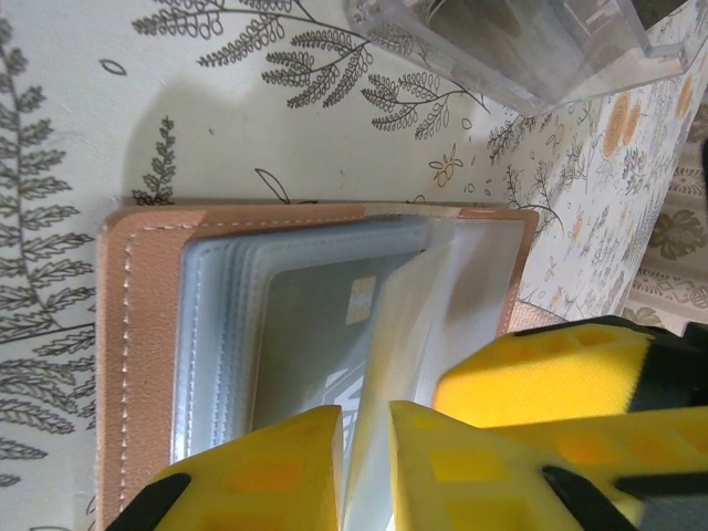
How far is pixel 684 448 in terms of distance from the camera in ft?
0.274

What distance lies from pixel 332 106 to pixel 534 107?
9.4 cm

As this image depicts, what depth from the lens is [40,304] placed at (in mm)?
63

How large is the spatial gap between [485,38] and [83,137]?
0.291 ft

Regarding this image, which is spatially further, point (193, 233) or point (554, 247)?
point (554, 247)

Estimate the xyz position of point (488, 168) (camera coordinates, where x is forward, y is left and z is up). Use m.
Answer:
(0.155, -0.047, 0.035)

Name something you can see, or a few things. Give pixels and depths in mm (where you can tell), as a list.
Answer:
- floral tablecloth (90, 111): 60 mm
- card holder (134, 333): 70 mm
- clear tray (520, 56)
- grey card (315, 333): 92 mm

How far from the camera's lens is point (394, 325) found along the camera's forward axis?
0.119m

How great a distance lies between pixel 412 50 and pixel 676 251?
632mm

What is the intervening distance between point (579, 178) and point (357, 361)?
0.637ft

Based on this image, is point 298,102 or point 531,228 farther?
point 531,228

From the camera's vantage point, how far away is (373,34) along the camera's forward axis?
0.093 metres

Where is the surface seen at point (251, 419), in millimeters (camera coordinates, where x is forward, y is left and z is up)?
(86, 21, -31)

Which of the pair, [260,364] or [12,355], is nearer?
[12,355]

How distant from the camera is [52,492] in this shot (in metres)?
0.073

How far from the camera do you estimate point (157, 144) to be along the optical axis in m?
0.068

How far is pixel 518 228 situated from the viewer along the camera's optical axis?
0.166 metres

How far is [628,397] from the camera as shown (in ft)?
0.411
